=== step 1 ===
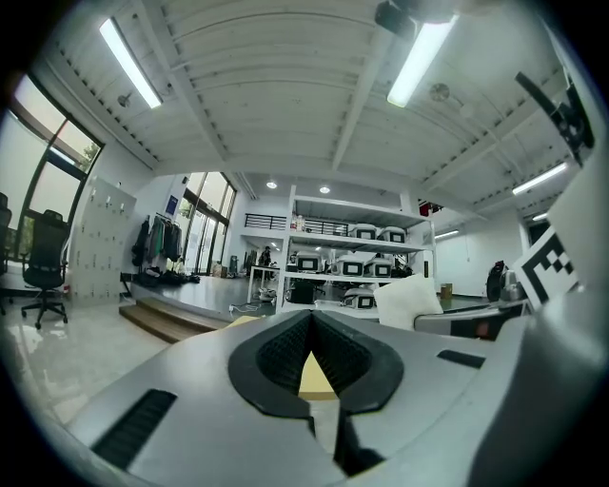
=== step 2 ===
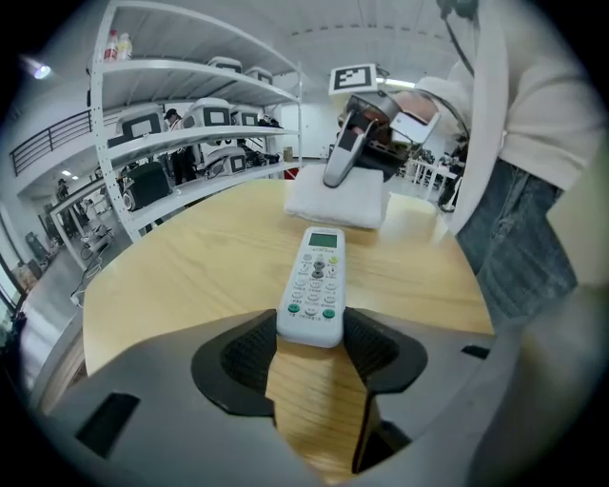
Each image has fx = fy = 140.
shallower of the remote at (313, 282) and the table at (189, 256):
the remote
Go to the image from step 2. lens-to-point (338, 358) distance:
0.08 metres
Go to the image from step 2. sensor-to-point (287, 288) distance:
0.10 metres
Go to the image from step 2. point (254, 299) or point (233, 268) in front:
point (254, 299)
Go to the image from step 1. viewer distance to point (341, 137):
1.63 metres
